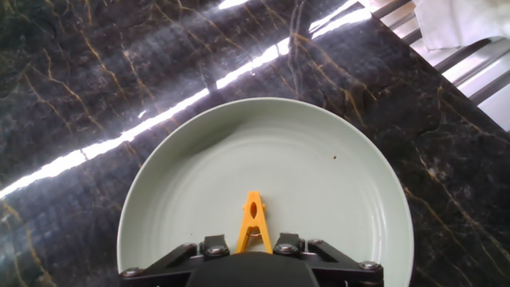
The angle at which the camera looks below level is 65 degrees.
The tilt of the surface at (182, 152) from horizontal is 54 degrees.
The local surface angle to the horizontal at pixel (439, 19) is 7 degrees.
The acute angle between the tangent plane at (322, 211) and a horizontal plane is 3 degrees.
